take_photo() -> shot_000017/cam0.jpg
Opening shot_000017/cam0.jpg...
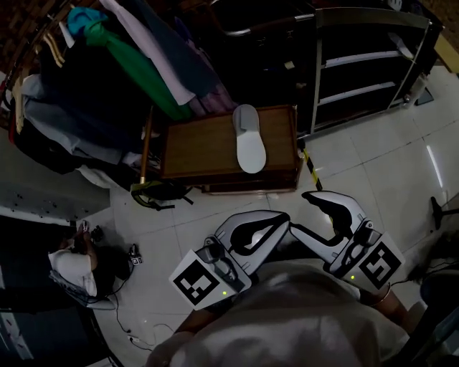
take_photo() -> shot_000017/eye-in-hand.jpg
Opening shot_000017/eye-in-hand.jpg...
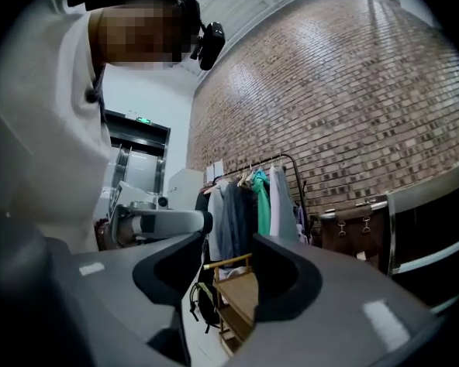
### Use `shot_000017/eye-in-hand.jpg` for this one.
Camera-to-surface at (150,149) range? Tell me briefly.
The camera is 2.13 metres from the surface at (150,149).

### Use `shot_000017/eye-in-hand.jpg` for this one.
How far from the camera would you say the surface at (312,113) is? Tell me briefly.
0.86 metres.

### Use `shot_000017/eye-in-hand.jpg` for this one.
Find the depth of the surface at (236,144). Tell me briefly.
1.51 metres, roughly.

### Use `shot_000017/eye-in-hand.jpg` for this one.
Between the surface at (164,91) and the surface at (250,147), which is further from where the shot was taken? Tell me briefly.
The more distant is the surface at (164,91).

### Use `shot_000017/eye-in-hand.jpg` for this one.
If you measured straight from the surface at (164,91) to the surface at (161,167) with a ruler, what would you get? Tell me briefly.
It's about 2.14 metres.

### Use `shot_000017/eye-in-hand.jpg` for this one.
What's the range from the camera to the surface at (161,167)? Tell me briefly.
Its depth is about 2.21 metres.

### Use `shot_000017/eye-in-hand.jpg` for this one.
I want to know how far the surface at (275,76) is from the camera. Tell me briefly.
1.12 metres.

